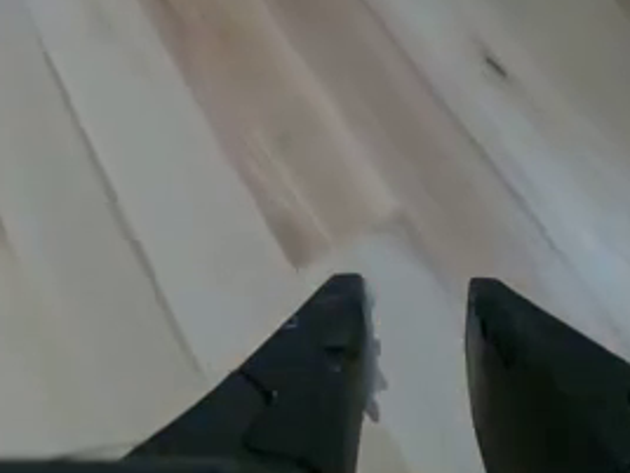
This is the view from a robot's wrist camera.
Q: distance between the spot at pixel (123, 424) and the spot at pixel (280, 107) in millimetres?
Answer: 127
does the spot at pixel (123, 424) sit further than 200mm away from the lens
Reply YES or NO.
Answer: YES
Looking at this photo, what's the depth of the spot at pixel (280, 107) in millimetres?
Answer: 292
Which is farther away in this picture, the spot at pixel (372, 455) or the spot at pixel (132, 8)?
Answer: spot at pixel (132, 8)
